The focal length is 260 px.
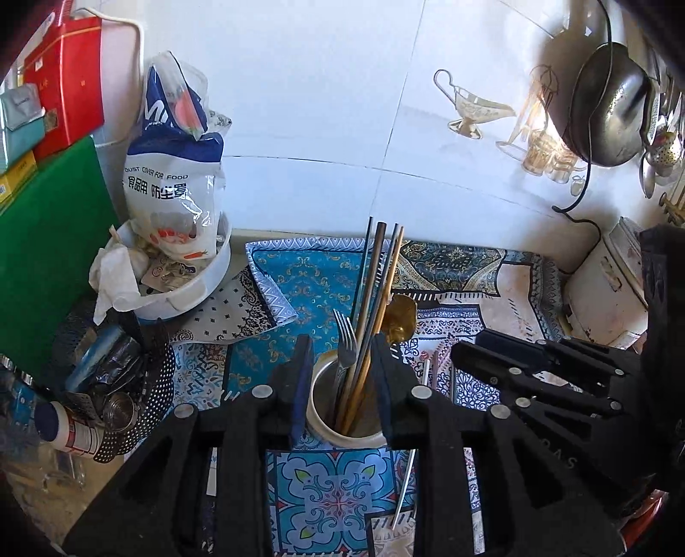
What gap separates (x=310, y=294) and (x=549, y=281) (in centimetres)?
50.7

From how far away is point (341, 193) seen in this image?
0.360 metres

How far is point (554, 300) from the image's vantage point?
43.0cm

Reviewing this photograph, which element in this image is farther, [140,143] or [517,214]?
[517,214]

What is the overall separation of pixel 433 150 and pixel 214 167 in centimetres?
27.0

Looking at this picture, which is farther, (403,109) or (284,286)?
(284,286)

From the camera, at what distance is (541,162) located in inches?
11.96

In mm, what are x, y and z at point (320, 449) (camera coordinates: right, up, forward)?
(-26, -194, 248)

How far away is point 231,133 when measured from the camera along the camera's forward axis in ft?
0.920

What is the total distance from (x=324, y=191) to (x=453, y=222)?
8.42 inches

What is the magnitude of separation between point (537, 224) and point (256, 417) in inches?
21.15

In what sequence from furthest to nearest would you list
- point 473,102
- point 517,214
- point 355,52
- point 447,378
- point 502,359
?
point 517,214 → point 447,378 → point 473,102 → point 355,52 → point 502,359

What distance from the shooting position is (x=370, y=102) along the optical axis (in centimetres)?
26.4

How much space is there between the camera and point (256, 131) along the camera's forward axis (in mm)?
283

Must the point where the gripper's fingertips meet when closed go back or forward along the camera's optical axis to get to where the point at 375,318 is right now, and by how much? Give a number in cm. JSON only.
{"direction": "forward", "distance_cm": 9.6}

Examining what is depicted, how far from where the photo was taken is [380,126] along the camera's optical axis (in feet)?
0.943

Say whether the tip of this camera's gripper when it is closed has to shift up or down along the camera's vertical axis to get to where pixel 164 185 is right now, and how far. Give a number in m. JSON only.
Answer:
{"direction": "up", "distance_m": 0.122}

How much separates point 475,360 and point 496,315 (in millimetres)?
345

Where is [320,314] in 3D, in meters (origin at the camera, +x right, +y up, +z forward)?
(-0.033, -0.055, 0.370)

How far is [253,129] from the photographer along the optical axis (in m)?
0.280

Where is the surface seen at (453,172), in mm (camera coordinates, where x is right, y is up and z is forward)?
(159, 148, 334)

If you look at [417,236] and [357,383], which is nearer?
[357,383]

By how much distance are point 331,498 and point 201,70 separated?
0.512 metres

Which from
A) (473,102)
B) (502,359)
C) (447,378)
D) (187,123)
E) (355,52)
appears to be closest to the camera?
(502,359)

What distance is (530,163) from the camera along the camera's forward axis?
0.307 m

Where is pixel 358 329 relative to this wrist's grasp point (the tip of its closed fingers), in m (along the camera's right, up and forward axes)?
(0.014, -0.012, 0.097)

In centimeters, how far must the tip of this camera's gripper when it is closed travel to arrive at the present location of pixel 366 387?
13.3
